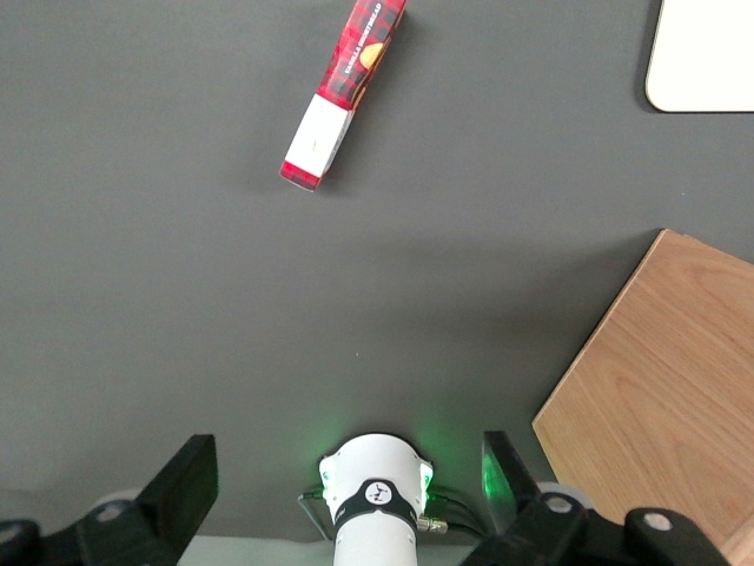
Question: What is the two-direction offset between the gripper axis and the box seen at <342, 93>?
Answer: 2.4 centimetres left / 19.5 centimetres up

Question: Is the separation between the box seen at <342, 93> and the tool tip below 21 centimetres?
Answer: No

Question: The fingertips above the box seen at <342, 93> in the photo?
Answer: No

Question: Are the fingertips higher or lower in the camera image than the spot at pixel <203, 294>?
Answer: Lower

